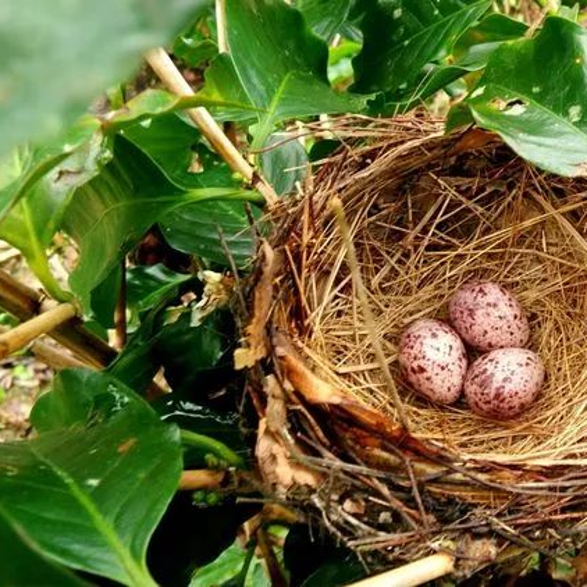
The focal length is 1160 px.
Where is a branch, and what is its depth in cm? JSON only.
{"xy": [210, 125], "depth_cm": 27.4}
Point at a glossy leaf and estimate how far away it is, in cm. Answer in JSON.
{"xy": [571, 107], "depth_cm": 26.4}
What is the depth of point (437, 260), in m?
0.395
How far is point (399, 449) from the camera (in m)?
0.272
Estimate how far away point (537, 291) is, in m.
0.401
